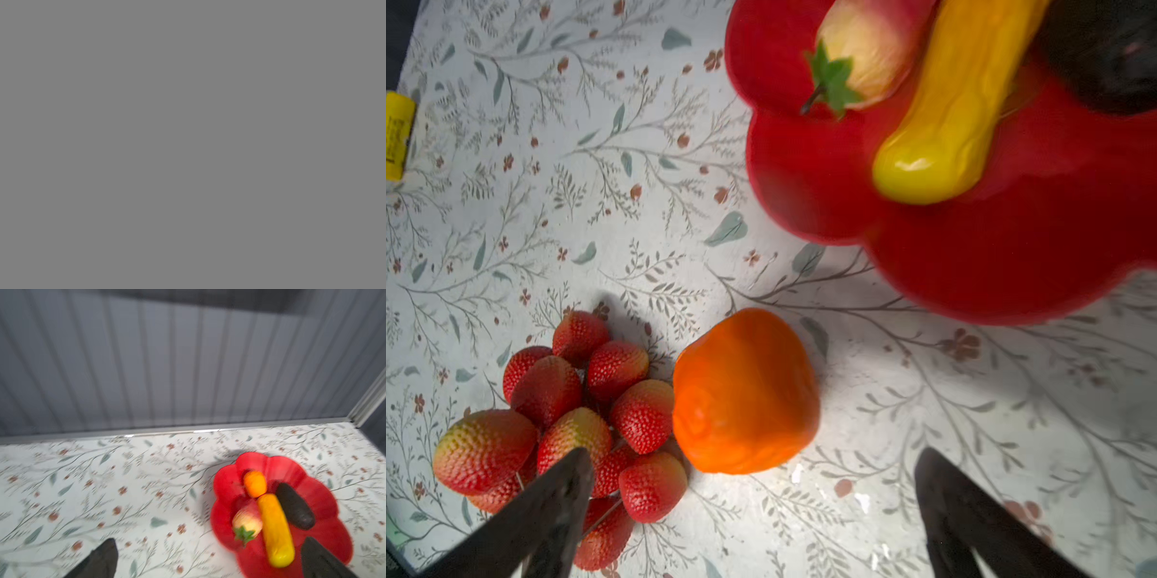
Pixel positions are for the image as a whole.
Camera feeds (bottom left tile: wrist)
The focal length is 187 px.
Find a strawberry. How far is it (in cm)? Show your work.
Position in the image: (247, 522)
Edge pixels: (235, 536), (259, 510)
Span in pixels = sqrt((259 - 235)^2 + (536 - 510)^2) = 35 px
Actual span: about 6.0 cm
Depth = focal length * actual span / span in pixels = 187 * 6.0 / 35 = 32.1 cm
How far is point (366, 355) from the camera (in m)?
0.52
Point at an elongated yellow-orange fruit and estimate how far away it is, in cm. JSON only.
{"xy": [275, 527], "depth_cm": 32.4}
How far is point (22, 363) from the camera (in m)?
0.36
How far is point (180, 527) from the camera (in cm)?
34.9
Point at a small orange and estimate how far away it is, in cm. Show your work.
Position in the image: (255, 483)
Edge pixels: (245, 487), (265, 479)
Span in pixels = sqrt((265 - 245)^2 + (487 - 479)^2) = 22 px
Actual span: about 4.3 cm
Depth = focal length * actual span / span in pixels = 187 * 4.3 / 22 = 36.6 cm
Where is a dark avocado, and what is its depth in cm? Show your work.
Position in the image: (295, 505)
Edge pixels: (284, 513), (304, 499)
Span in pixels = sqrt((304 - 284)^2 + (513 - 499)^2) = 24 px
Actual span: about 4.7 cm
Depth = focal length * actual span / span in pixels = 187 * 4.7 / 24 = 36.6 cm
